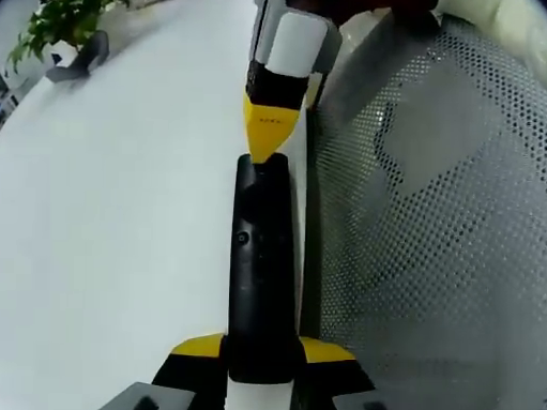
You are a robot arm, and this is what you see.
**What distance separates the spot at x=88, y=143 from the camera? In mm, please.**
197mm from the camera.

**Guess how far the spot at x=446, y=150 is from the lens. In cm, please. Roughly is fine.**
Maybe 10cm.

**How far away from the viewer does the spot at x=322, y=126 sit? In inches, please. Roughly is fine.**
About 8in.

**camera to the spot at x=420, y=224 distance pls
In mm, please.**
Depth: 114mm.

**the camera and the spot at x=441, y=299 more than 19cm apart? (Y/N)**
N.

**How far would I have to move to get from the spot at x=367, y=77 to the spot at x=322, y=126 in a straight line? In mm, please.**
63mm or so.

